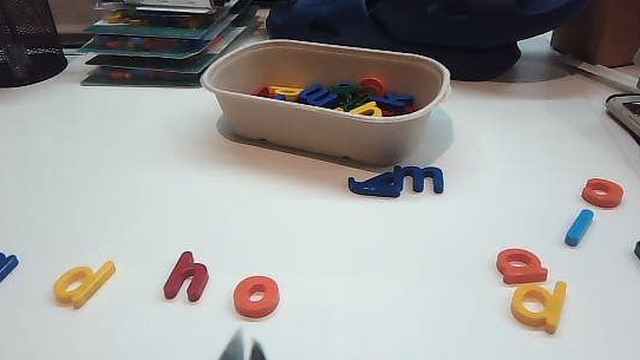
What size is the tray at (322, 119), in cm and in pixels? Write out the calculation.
True size ≈ 16.5 cm
Opposite edges: (206, 88), (430, 114)
Apparent size = √((430 - 206)² + (114 - 88)²) = 226 px
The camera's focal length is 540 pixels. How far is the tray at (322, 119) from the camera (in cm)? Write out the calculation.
Depth = focal length × true size / apparent size = 540 × 16.5 / 226 = 39.4 cm
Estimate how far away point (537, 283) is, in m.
0.290
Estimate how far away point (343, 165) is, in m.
0.395
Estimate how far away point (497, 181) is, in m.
0.369
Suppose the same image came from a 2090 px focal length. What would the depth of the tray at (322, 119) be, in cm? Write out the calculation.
Depth = focal length × true size / apparent size = 2090 × 16.5 / 226 = 152.6 cm
